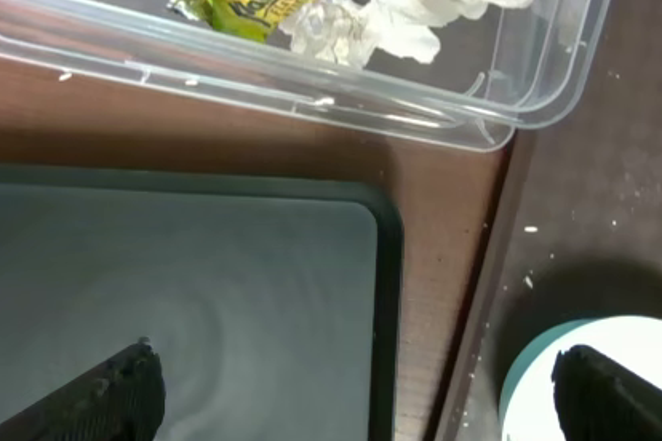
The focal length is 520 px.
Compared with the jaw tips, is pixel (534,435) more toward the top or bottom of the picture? bottom
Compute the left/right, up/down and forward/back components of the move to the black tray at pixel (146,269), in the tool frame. 4.5 in to the left / 3.6 in down / 6.5 in forward
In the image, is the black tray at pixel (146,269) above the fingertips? yes
